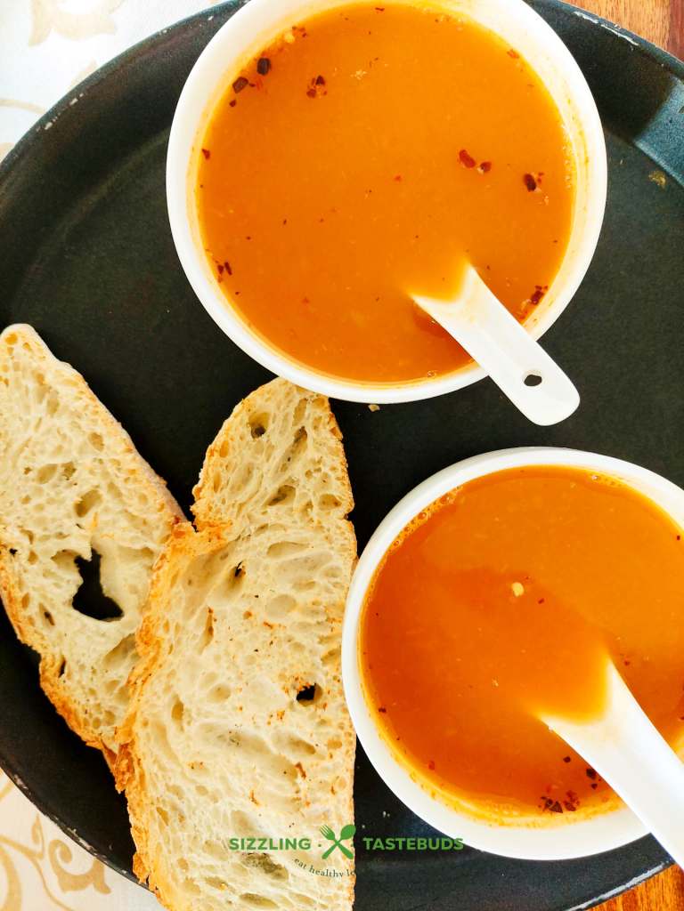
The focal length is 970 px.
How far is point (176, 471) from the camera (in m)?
0.351
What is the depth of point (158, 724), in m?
0.343
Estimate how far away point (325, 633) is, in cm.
34.3
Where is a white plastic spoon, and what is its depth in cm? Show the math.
Pixel: (504, 351)
Edge pixels: (415, 295), (568, 415)
Size in pixels = √((568 - 415)² + (415 - 295)²) = 194 px
Actual size ≈ 5.6 cm
Depth = focal length · actual size / size in pixels = 970 · 5.6 / 194 = 28.0 cm
